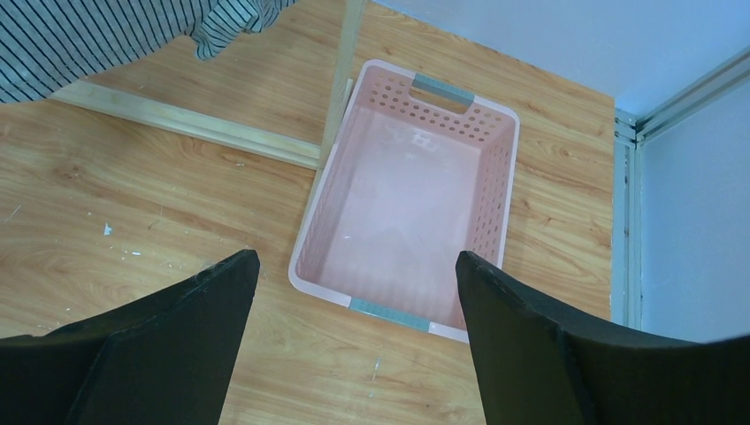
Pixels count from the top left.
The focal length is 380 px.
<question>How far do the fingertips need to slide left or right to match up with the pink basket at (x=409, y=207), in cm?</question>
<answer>right 5.5 cm</answer>
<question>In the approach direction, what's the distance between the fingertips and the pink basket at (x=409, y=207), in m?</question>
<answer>0.243 m</answer>
